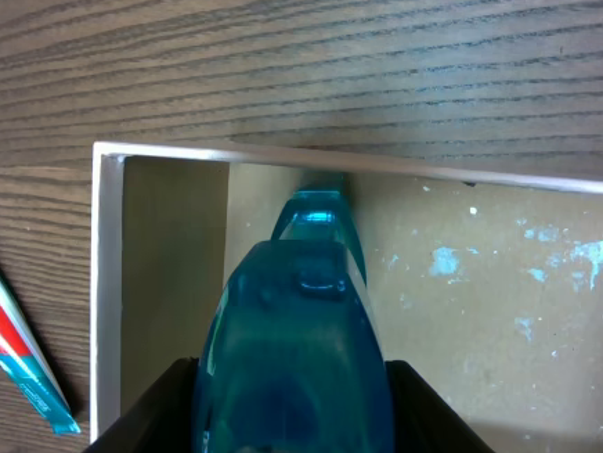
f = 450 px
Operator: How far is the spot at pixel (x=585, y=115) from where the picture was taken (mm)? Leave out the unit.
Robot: 182
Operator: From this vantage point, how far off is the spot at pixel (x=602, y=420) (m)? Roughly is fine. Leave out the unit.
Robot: 0.20
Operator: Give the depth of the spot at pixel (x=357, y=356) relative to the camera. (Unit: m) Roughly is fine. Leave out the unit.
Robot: 0.08
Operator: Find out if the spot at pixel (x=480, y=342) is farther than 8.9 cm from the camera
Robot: Yep
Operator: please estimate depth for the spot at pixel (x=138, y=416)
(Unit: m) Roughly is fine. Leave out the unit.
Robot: 0.07
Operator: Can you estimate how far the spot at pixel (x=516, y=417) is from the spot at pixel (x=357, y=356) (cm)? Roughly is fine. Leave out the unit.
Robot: 16
